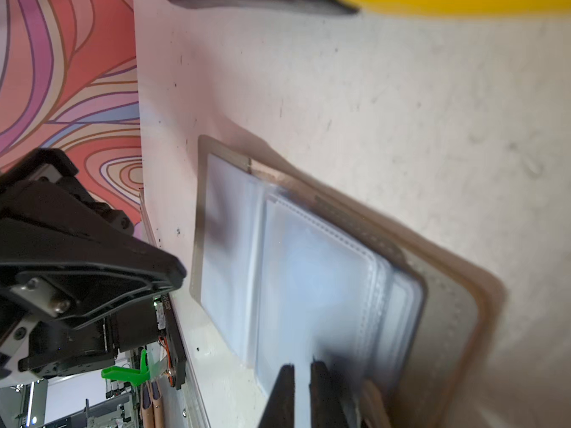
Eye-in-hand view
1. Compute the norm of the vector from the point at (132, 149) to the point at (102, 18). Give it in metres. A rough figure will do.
It comes to 0.21 m.
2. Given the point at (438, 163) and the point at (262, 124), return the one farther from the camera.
The point at (262, 124) lies farther out.
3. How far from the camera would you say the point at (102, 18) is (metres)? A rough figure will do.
I'd say 0.50 m.
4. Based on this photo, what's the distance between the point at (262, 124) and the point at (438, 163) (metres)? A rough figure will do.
Around 0.09 m, point to point.
